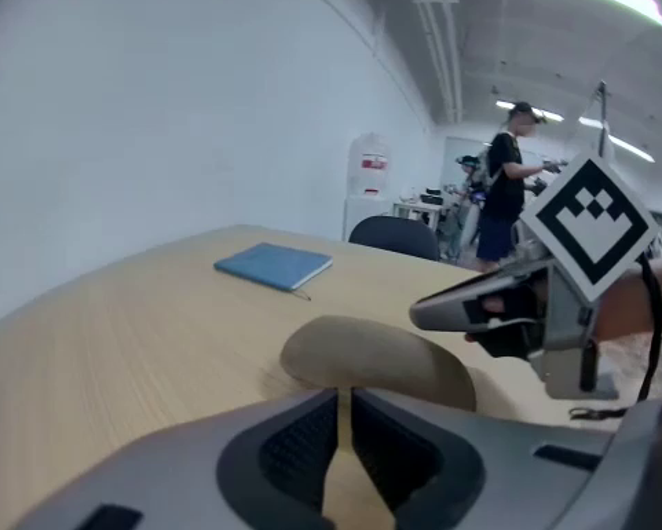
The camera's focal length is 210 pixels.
**Question:** Depth comparison between the spot at (x=212, y=259) and the spot at (x=295, y=292): which is farther?
[1] the spot at (x=212, y=259)
[2] the spot at (x=295, y=292)
**Answer:** 1

**Question:** Find the distance between the spot at (x=379, y=299) and the camera.
[1] 17 cm
[2] 10 cm
[3] 57 cm
[4] 32 cm
**Answer:** 4

**Question:** Verify: the spot at (x=373, y=227) has smaller depth from the camera than the spot at (x=405, y=291).
[1] No
[2] Yes
**Answer:** 1

**Question:** Can you see whether the spot at (x=222, y=394) or the spot at (x=258, y=426) is farther from the camera?
[1] the spot at (x=222, y=394)
[2] the spot at (x=258, y=426)
**Answer:** 1

**Question:** Based on this photo, what's the distance between the spot at (x=258, y=426) and the spot at (x=212, y=259)?
[1] 90 cm
[2] 48 cm
**Answer:** 2

